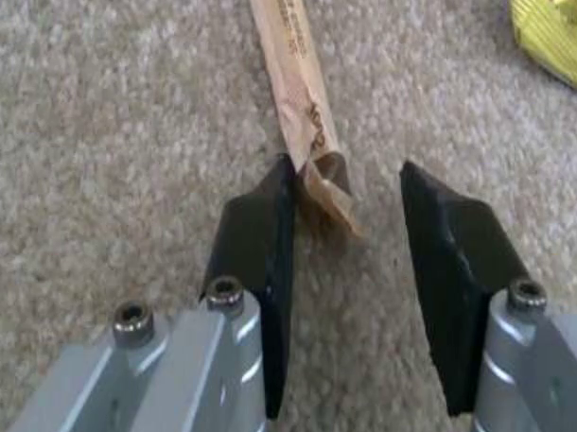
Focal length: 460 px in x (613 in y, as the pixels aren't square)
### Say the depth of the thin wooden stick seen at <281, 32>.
Around 14.1 centimetres.

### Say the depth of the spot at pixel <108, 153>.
Around 12.1 centimetres.

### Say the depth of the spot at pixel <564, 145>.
Around 17.3 centimetres.

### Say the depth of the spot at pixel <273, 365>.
Around 8.9 centimetres.

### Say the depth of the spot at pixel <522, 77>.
Around 18.6 centimetres.

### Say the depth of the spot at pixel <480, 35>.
Around 19.2 centimetres.

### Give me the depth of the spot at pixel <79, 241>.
The depth is 10.9 centimetres.

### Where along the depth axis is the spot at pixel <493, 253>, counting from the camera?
Approximately 9.1 centimetres.

